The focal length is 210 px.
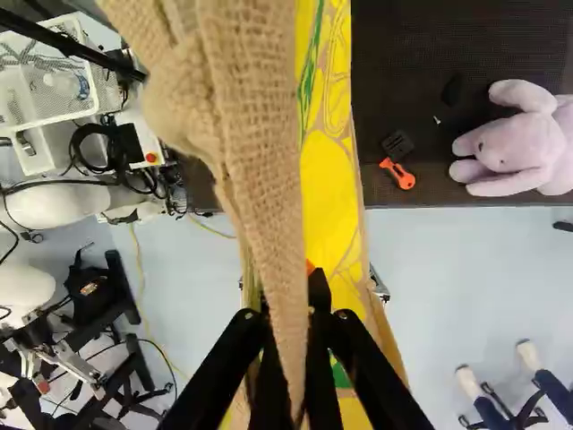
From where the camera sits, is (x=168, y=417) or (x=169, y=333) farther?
(x=169, y=333)

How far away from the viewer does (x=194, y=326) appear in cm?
150.8

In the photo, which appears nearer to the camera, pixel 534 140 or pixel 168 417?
pixel 168 417

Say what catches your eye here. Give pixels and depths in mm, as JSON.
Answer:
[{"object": "orange-handled cutter", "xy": [397, 174], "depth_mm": 530}]

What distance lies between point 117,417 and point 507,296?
281.2cm

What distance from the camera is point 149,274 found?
1.422 meters

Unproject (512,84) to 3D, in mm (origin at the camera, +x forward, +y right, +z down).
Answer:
(405, 435, -272)

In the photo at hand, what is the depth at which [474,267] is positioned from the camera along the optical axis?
1232 mm

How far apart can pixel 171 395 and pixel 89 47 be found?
2263mm

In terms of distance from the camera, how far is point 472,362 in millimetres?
1414

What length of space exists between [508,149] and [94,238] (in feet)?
6.448

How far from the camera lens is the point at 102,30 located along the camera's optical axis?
0.702 metres

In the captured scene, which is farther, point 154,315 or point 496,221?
point 154,315

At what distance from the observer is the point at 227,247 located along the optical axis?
1323 mm

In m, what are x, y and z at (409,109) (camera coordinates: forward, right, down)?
(0.498, 0.275, -0.264)

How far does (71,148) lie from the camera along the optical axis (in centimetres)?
65.3

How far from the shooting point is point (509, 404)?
149.5 centimetres

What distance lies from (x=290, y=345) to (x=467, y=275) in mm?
1578
